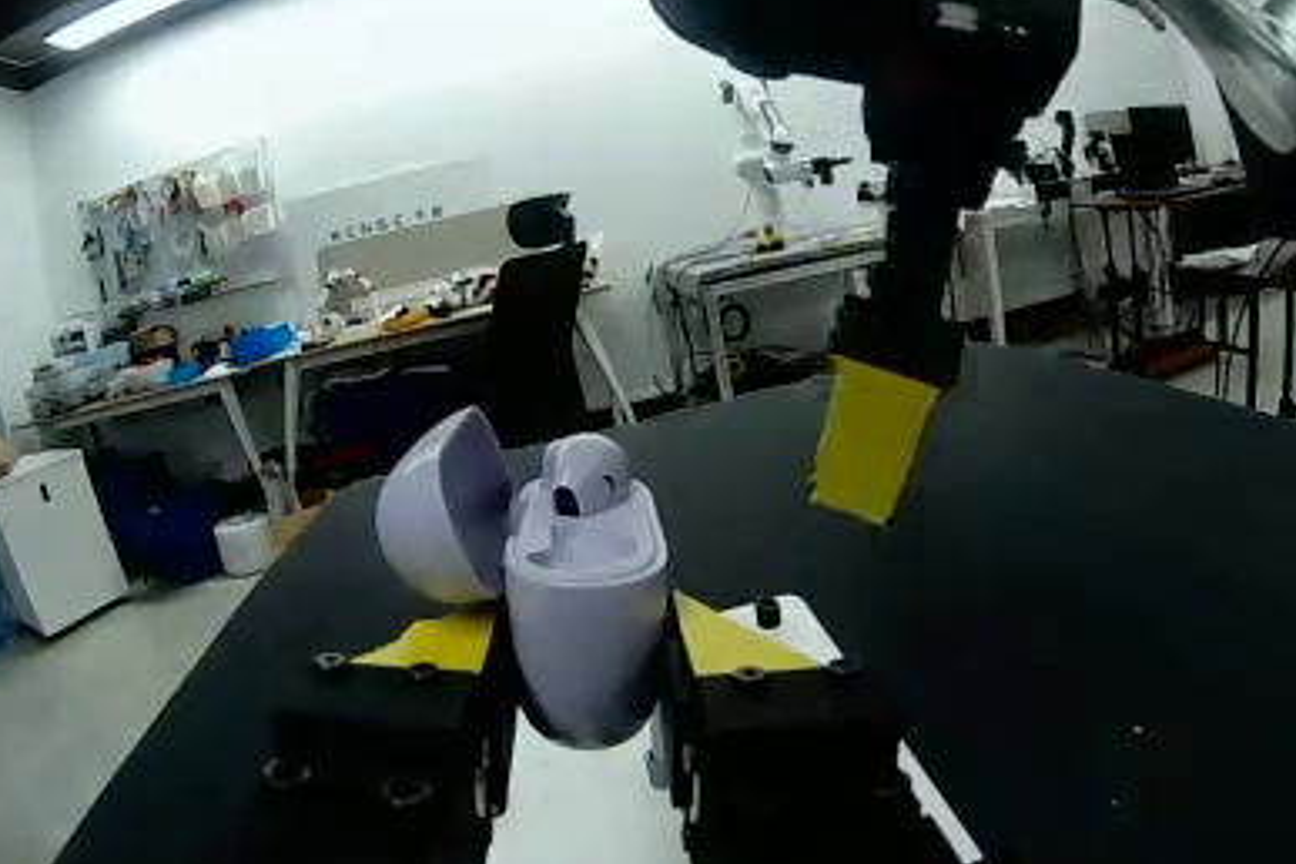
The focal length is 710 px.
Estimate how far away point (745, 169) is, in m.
2.839
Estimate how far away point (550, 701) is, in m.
0.096
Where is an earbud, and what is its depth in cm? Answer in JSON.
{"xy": [584, 470], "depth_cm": 11.0}
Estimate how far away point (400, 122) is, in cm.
301.9
